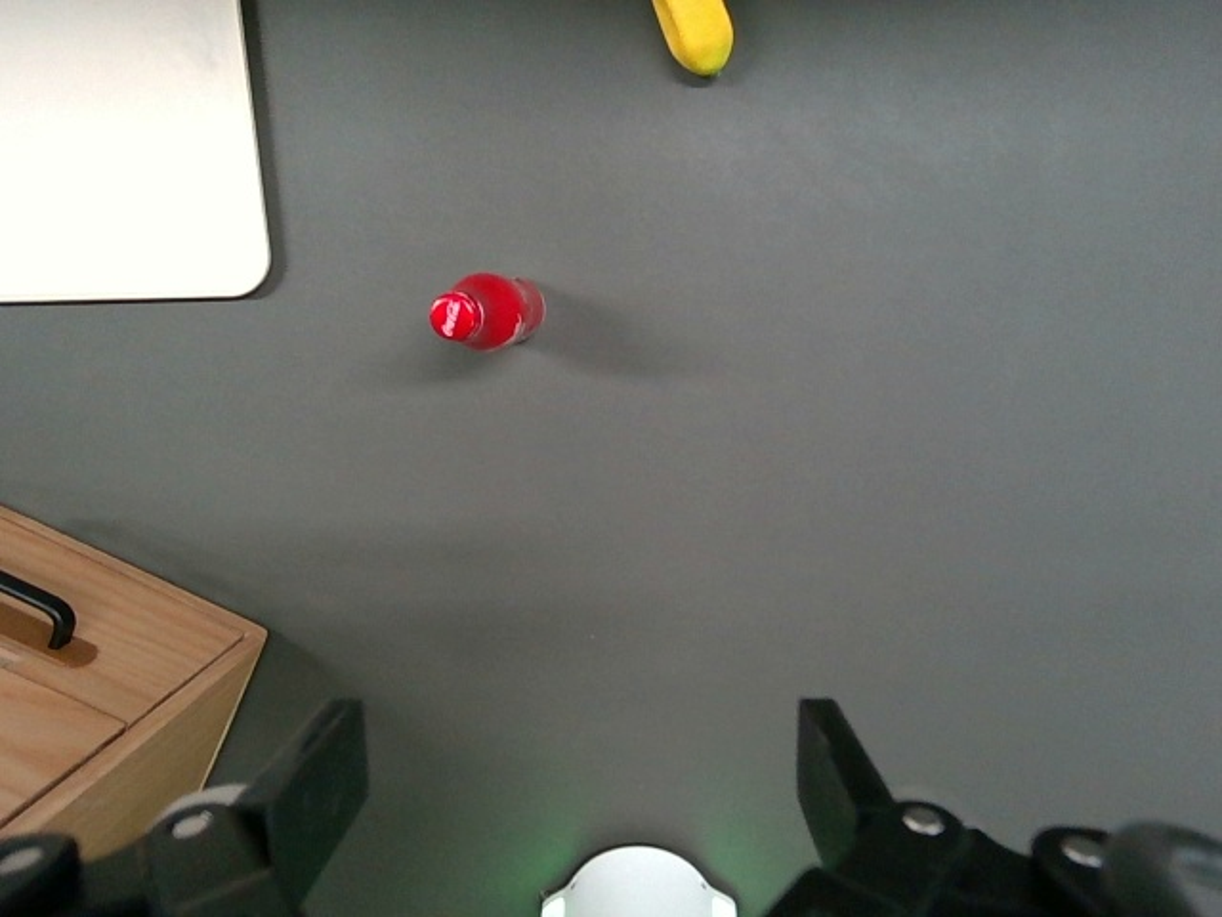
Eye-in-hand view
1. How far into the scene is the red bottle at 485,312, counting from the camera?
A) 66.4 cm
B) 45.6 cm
B
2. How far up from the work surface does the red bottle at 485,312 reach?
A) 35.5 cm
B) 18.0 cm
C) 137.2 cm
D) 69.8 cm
B
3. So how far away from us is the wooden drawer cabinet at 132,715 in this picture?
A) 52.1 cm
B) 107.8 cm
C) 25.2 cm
A
